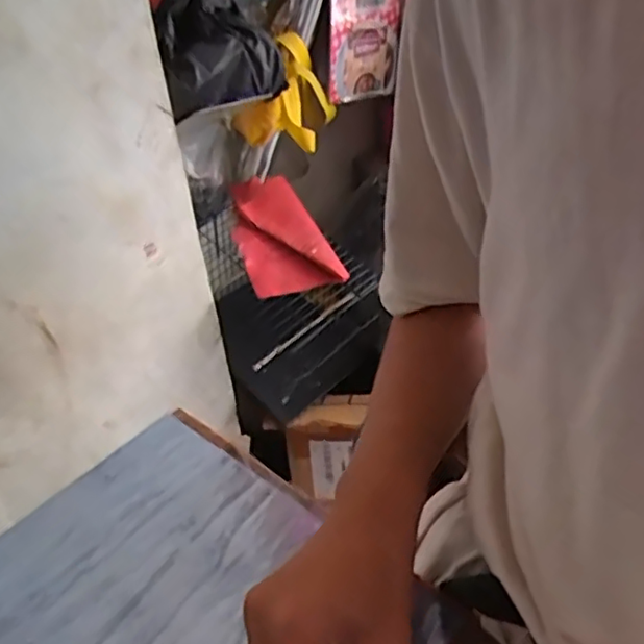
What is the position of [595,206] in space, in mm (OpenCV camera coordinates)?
(89, -37, 216)

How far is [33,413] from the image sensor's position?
0.702 metres

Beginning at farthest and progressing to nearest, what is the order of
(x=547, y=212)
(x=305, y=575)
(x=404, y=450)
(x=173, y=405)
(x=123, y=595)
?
(x=173, y=405) → (x=123, y=595) → (x=404, y=450) → (x=305, y=575) → (x=547, y=212)

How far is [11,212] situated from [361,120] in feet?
2.421

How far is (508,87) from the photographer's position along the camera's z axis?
25.1cm

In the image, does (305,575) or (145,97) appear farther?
(145,97)

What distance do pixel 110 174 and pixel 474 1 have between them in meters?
0.464

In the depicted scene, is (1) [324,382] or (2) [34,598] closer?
(2) [34,598]

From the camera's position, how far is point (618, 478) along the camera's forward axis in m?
0.239

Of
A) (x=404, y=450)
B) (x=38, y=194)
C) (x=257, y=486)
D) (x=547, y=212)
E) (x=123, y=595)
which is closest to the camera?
(x=547, y=212)

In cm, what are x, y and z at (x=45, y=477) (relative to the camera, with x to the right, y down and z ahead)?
(-31.4, 17.7, 75.3)

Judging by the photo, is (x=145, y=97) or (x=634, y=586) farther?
(x=145, y=97)

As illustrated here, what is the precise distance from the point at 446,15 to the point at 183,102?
0.451 meters

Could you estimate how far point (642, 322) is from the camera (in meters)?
0.213

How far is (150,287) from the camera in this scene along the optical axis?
0.739 metres

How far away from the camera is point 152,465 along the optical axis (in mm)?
500

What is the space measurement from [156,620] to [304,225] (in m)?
0.556

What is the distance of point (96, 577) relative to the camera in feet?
1.405

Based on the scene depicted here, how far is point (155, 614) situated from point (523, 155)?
0.340 meters

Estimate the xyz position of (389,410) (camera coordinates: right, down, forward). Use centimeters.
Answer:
(4.0, 5.2, 39.4)

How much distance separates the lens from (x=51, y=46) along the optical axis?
558 millimetres

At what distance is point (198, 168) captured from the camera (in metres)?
0.838

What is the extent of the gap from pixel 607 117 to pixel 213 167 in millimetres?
723
